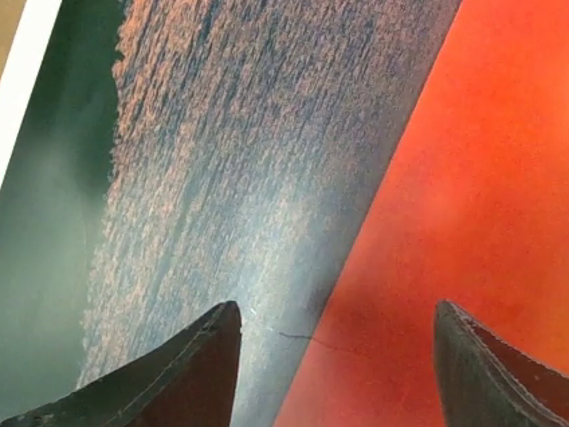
Question: Note to self: check how much farther the spot at pixel (95,301) is from the camera than the spot at pixel (395,306). Reply in plain English.
Answer: 43 millimeters more distance.

Question: Which is closer to the camera if you compare the spot at pixel (481,6) and the spot at pixel (455,387)? Reply in plain English.
Answer: Pretty sure it's the spot at pixel (455,387).

Question: Tell me how far into the scene the spot at pixel (467,258) sits, measured from the camera. Reply in plain English.
Answer: The camera is 158 millimeters from the spot at pixel (467,258).

Question: Is the spot at pixel (337,109) less than 90 millimeters from the camera? Reply YES or NO.
Answer: NO.

Question: How far from the camera would you say the spot at pixel (271,227) is? Reply in plain English.
Answer: Looks like 181 millimeters.

Question: How far is the spot at pixel (95,301) located from the spot at pixel (481,6)? Reply in plain English.
Answer: Roughly 157 millimeters.

